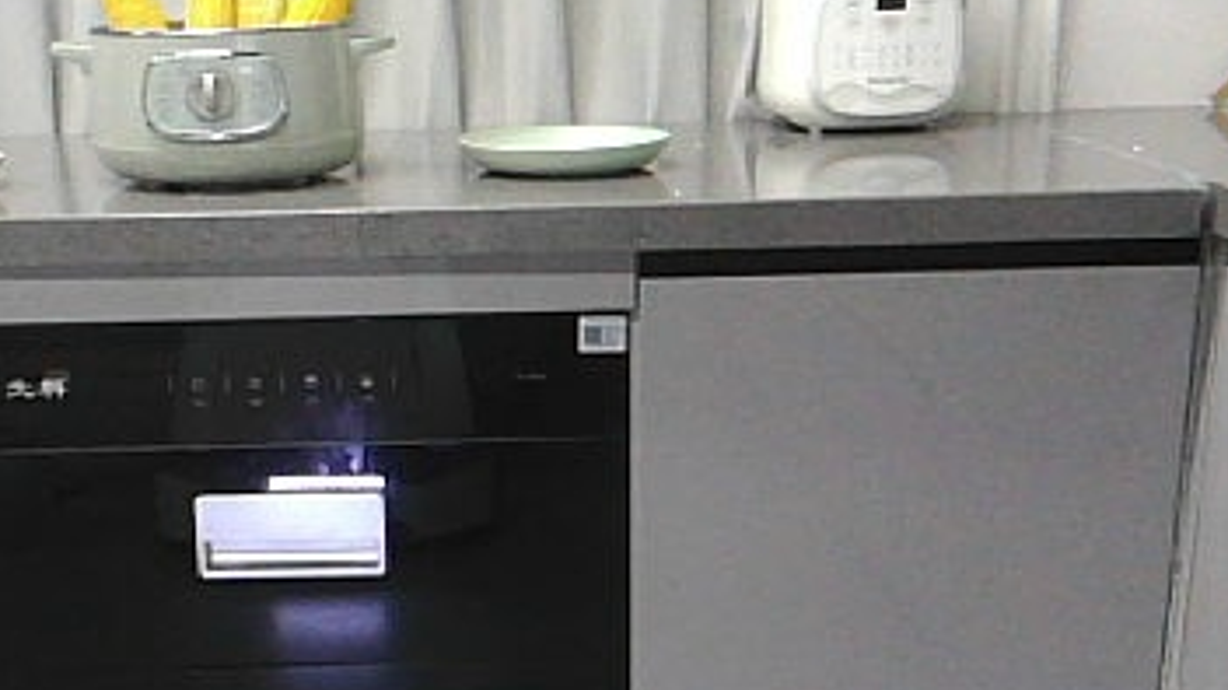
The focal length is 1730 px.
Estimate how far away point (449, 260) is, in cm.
141.7
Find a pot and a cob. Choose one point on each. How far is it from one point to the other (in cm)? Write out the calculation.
Pot: pixel (246, 106), depth ≈ 146.2 cm
Cob: pixel (127, 1), depth ≈ 155.2 cm
Offset in the image plane ≈ 16.4 cm
Depth offset = 155.2 - 146.2 = 9.0 cm
Total distance = √(offset in the image plane² + depth offset²) = √(16.4² + 9.0²) = 18.7 cm
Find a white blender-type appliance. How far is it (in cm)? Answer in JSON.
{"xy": [858, 47], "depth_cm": 175.9}
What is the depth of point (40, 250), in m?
1.407
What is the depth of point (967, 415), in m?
1.451
